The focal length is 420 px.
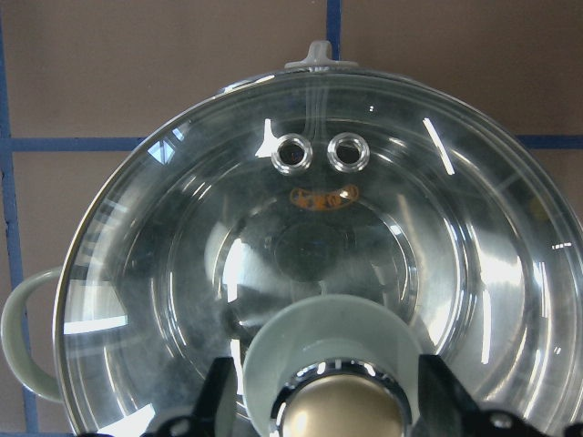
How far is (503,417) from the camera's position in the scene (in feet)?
0.350

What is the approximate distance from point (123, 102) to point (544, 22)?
30.1 cm

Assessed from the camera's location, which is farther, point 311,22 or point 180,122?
point 311,22

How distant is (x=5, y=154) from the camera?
307mm

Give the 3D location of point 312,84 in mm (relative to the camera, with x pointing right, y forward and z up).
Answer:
(7, 177, 55)

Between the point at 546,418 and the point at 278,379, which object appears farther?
the point at 546,418

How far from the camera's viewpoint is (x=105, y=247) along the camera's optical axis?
0.608 ft

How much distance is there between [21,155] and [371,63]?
26.2cm

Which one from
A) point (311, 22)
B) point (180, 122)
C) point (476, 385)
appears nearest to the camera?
point (180, 122)

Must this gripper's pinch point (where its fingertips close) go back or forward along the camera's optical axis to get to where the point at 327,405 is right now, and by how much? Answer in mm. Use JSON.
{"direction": "back", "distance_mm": 34}

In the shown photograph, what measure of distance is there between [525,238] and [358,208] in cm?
9.3

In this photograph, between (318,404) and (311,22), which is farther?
(311,22)

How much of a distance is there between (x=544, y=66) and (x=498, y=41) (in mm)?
38

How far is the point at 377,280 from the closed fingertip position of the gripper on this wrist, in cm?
11.9

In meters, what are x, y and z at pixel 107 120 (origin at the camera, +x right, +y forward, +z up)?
(-0.137, 0.303, 0.069)

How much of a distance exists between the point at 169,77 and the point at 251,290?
162 millimetres

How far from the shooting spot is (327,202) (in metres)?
0.251

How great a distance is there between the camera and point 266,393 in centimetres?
14.7

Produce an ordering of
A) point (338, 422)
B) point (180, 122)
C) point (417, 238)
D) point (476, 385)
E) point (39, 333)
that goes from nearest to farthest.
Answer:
point (338, 422) → point (180, 122) → point (476, 385) → point (417, 238) → point (39, 333)

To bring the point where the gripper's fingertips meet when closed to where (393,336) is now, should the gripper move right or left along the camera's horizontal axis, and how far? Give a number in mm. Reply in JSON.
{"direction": "right", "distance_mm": 23}

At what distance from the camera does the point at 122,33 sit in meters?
0.294

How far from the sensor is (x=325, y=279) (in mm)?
267

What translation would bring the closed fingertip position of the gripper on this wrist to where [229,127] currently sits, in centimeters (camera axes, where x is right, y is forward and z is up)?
(-4.1, 2.7, 9.9)

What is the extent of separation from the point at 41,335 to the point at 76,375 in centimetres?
17.8

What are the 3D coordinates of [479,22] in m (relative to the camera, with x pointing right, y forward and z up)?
(0.127, 0.291, 0.135)

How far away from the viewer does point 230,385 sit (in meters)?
0.134

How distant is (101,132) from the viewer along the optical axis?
0.999 ft
